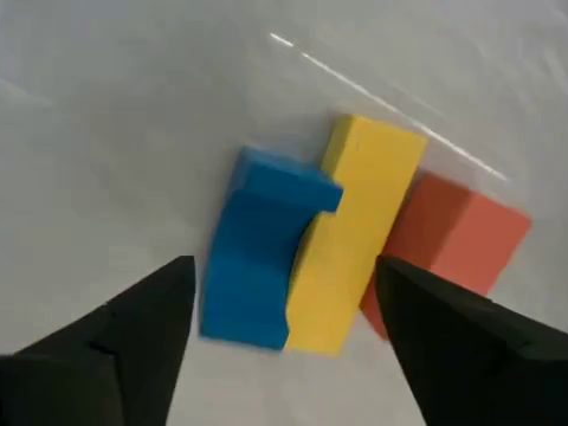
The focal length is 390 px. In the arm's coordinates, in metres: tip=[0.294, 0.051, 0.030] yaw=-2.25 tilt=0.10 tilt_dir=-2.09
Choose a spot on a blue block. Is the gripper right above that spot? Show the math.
Blue block: pixel (282, 189)
Going straight down, the gripper lands at: (282, 241)
Error right in the picture ≈ -0.001 m
Error up in the picture ≈ 0.019 m
Picture right, in the arm's axes = (cos(yaw), sin(yaw)) = (cos(-2.25), sin(-2.25)) = (-0.628, -0.778)
Picture up, in the arm's axes = (-sin(yaw), cos(yaw)) = (0.778, -0.628)
Move = error right × picture right + error up × picture up = -0.001 × (-0.628, -0.778) + 0.019 × (0.778, -0.628) = (0.015, -0.011) m
Target = tip + move = (0.294, 0.051) + (0.015, -0.011) = (0.309, 0.040) m
Distance to move = √(0.015² + (-0.011)²) = 0.019 m
Lined up (within 0.02 m)? 0.019 < 0.02, so yes
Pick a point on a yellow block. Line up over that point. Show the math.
Yellow block: pixel (372, 157)
Going straight down, the gripper lands at: (282, 241)
Error right in the picture ≈ 0.029 m
Error up in the picture ≈ 0.028 m
Picture right, in the arm's axes = (cos(yaw), sin(yaw)) = (cos(-2.25), sin(-2.25)) = (-0.628, -0.778)
Picture up, in the arm's axes = (-sin(yaw), cos(yaw)) = (0.778, -0.628)
Move = error right × picture right + error up × picture up = 0.029 × (-0.628, -0.778) + 0.028 × (0.778, -0.628) = (0.004, -0.040) m
Target = tip + move = (0.294, 0.051) + (0.004, -0.040) = (0.298, 0.011) m
Distance to move = √(0.004² + (-0.040)²) = 0.040 m
Lined up before moving (within 0.02 m)? 0.040 ≥ 0.02, so no
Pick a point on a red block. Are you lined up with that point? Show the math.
Red block: pixel (458, 232)
Going straight down, the gripper lands at: (282, 241)
Error right in the picture ≈ 0.057 m
Error up in the picture ≈ 0.005 m
Picture right, in the arm's axes = (cos(yaw), sin(yaw)) = (cos(-2.25), sin(-2.25)) = (-0.628, -0.778)
Picture up, in the arm's axes = (-sin(yaw), cos(yaw)) = (0.778, -0.628)
Move = error right × picture right + error up × picture up = 0.057 × (-0.628, -0.778) + 0.005 × (0.778, -0.628) = (-0.032, -0.047) m
Target = tip + move = (0.294, 0.051) + (-0.032, -0.047) = (0.262, 0.004) m
Distance to move = √((-0.032)² + (-0.047)²) = 0.057 m
Lined up (within 0.02 m)? 0.057 ≥ 0.02, so no
